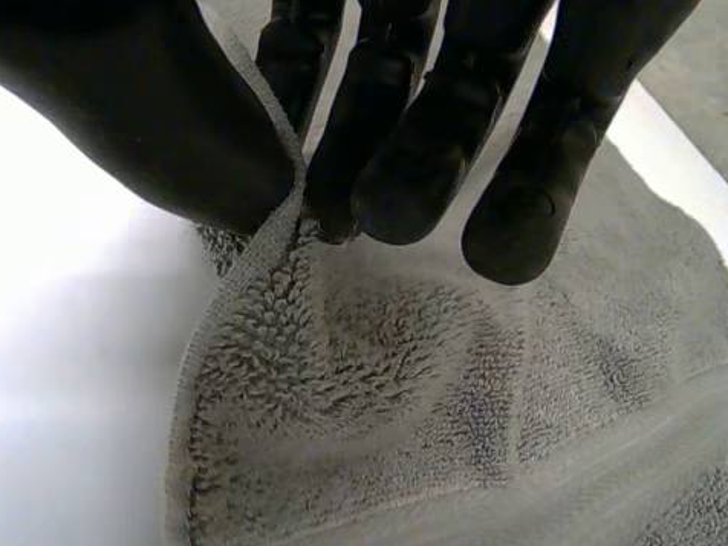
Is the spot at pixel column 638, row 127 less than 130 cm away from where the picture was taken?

Yep.

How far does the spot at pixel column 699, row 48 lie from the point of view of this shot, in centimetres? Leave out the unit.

62.6

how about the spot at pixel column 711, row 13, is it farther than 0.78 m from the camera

Nope.

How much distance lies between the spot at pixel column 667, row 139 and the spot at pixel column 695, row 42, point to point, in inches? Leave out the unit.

4.6

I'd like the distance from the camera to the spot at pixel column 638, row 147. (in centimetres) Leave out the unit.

53.7

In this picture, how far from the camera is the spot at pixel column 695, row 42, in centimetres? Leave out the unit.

62.9

